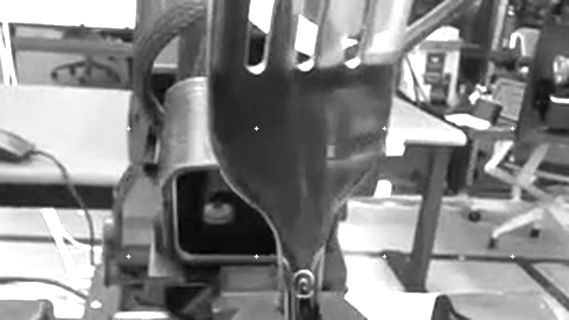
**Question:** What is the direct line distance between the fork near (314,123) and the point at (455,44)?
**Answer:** Approx. 2553 mm.

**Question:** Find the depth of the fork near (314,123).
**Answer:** Approx. 100 mm.

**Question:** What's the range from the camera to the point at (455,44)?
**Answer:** Approx. 2544 mm.

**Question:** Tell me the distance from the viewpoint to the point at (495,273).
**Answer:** Approx. 3073 mm.

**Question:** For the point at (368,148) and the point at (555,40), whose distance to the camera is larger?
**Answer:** The point at (555,40).

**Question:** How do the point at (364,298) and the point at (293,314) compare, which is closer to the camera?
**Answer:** The point at (293,314).

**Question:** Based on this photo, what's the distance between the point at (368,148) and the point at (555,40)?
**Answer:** Approx. 2168 mm.

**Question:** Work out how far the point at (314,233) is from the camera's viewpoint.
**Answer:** Approx. 103 mm.

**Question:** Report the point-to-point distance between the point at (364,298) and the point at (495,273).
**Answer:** Approx. 2499 mm.

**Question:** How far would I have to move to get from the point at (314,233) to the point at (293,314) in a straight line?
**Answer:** Approx. 13 mm.

